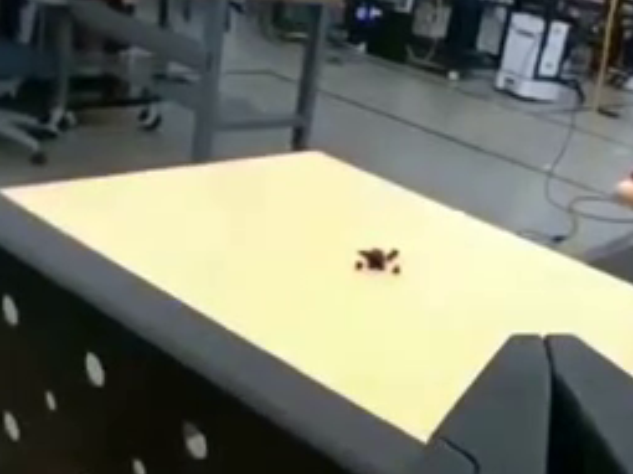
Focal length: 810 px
**Question:** Would the spot at x=539, y=55 be more than 2 metres from the camera in this shot? Answer yes or no.
**Answer:** yes

**Question:** Would the spot at x=403, y=40 be more than 3.7 metres from the camera in this shot? Answer yes or no.
**Answer:** yes

**Question:** Would the spot at x=579, y=440 be more than 0.06 metres from the camera in this shot? Answer yes or no.
**Answer:** yes

**Question:** Would the spot at x=604, y=219 be more than 2 metres from the camera in this shot? Answer yes or no.
**Answer:** yes

**Question:** Would the spot at x=582, y=219 be more than 6 metres from the camera in this shot? Answer yes or no.
**Answer:** no

**Question:** Would the spot at x=443, y=75 be more than 8.3 metres from the camera in this shot? Answer yes or no.
**Answer:** no

